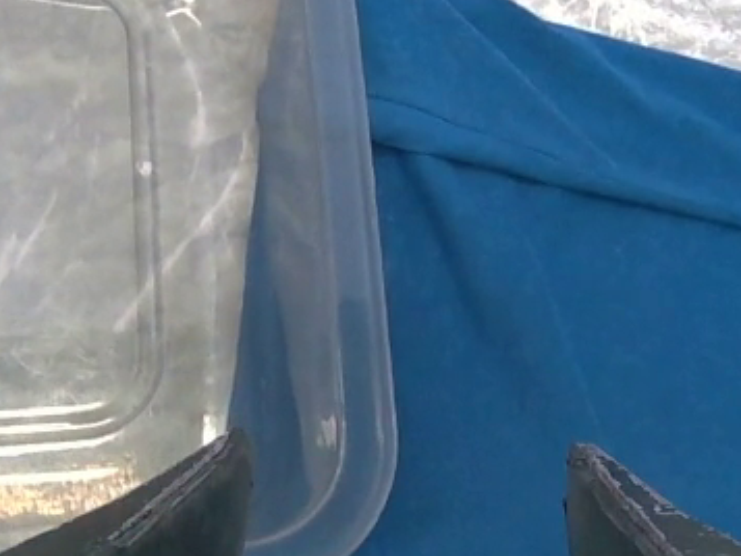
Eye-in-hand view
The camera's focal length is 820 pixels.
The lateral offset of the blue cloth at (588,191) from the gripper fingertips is 7.1 centimetres to the right.
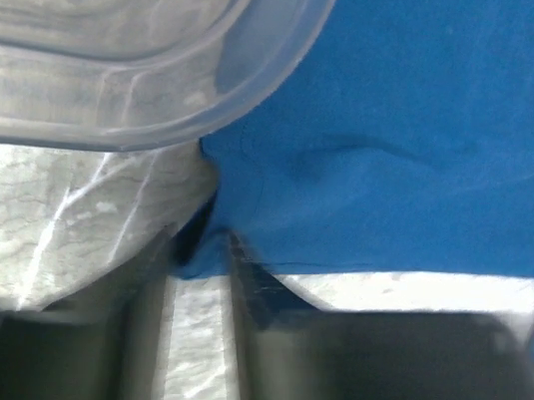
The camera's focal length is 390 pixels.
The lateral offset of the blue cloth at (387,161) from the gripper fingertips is 9.6 centimetres to the right.
